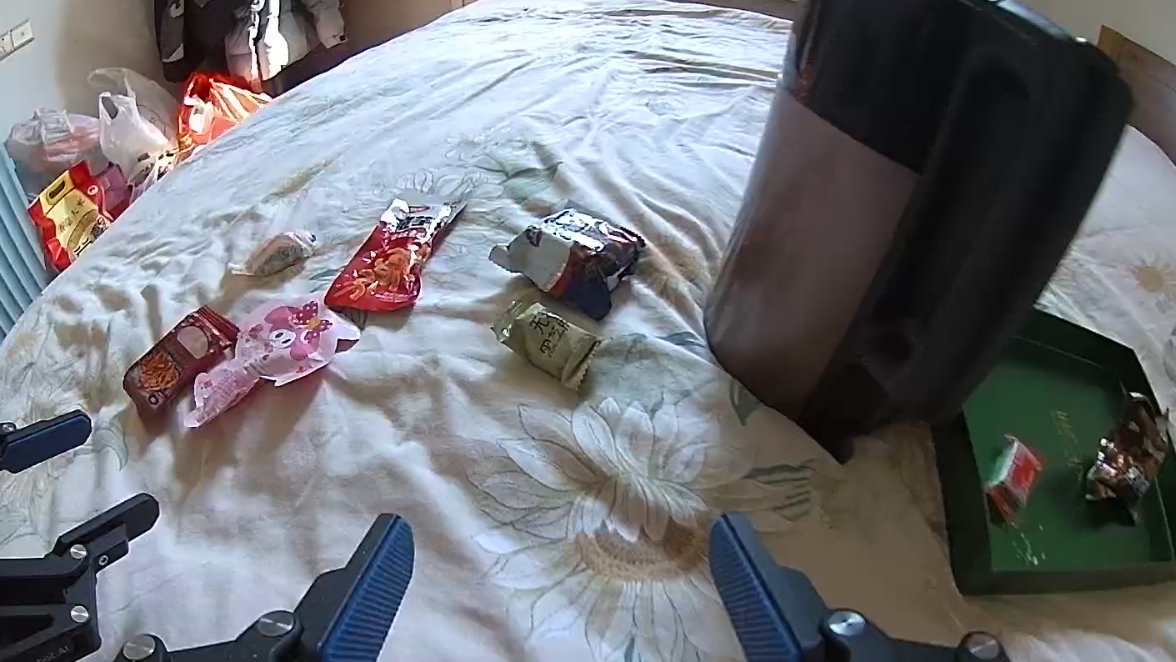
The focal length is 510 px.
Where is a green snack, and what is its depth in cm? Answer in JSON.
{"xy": [559, 347], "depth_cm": 25.2}
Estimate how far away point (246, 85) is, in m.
1.258
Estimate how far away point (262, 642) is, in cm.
6.5
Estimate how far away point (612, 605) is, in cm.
18.6
